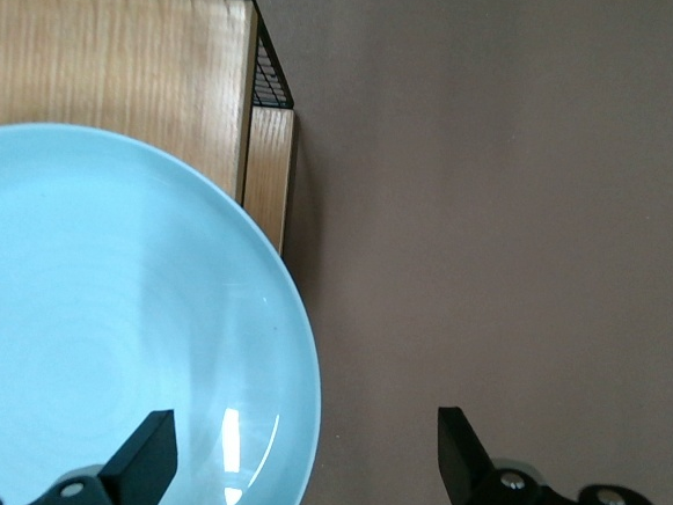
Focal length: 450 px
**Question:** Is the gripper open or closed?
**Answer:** It is open

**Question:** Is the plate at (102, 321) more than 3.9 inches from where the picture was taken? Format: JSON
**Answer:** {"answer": true}

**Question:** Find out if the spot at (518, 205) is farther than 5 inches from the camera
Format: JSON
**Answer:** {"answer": true}

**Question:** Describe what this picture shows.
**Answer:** Two black gripper fingers are at the bottom of the view, with a light blue plate on the left, a wooden piece with black wire mesh behind it, and a plain brownish-grey surface on the right.

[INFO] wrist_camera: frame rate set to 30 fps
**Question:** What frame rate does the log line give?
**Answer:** 30 fps

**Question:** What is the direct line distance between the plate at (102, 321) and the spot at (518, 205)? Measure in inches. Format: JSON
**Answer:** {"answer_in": 11.0}

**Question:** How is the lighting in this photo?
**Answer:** The light is soft and somewhat dim, with bright reflections on the glossy blue surface.

